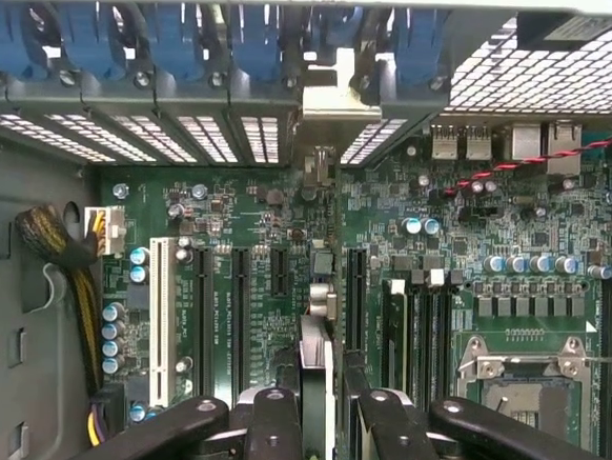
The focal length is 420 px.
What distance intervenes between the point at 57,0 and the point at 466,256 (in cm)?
21.1

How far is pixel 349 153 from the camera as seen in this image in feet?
0.609

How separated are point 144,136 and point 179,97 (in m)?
0.046

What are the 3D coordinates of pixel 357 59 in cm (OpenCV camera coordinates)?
(1.4, -4.8, 11.6)

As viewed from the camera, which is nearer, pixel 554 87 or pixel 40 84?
pixel 40 84

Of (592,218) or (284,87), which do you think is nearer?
(284,87)

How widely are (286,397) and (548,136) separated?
7.03 inches

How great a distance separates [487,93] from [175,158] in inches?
5.50

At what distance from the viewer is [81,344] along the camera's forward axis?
8.18 inches

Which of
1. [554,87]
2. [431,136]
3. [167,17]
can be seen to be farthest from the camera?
[431,136]

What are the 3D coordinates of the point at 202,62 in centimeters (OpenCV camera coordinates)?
(-2.7, -4.4, 11.0)

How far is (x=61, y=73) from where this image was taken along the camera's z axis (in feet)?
0.358

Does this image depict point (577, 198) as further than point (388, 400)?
Yes

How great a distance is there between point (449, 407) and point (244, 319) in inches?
5.30

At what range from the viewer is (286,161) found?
0.207 metres

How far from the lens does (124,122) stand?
134mm

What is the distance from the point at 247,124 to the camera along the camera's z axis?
0.139 metres

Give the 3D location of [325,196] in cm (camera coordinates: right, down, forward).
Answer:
(1.0, -1.8, 22.5)

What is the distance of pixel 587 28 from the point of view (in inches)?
3.53

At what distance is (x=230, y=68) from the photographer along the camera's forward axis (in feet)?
0.372

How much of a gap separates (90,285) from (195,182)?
0.073m

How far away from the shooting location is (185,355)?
0.713 feet

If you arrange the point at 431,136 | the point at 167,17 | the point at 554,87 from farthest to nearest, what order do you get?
the point at 431,136 → the point at 554,87 → the point at 167,17
